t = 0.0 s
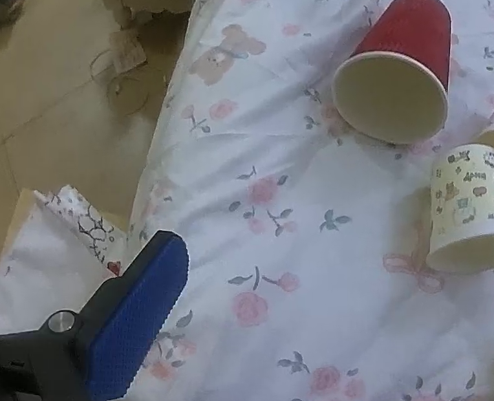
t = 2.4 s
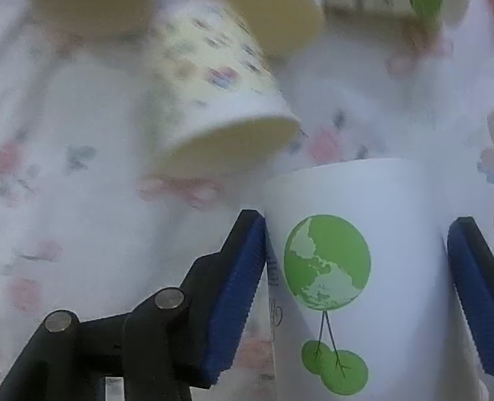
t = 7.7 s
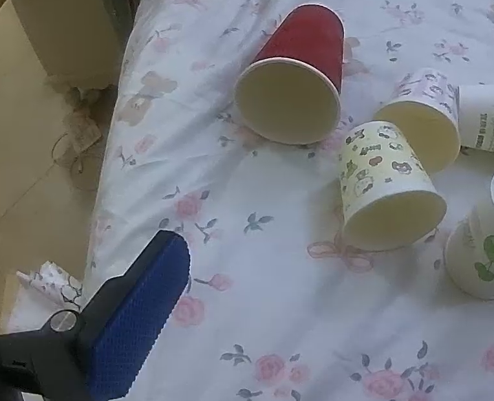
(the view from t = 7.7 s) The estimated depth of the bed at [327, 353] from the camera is 23.3cm.
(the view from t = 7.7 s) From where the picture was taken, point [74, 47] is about 85.2cm away.
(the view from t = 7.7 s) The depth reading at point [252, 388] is 22.2cm.
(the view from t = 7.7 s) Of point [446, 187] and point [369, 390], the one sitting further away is point [446, 187].
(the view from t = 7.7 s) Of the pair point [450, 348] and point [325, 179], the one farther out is point [325, 179].
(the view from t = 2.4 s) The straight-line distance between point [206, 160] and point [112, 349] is 12.2cm.
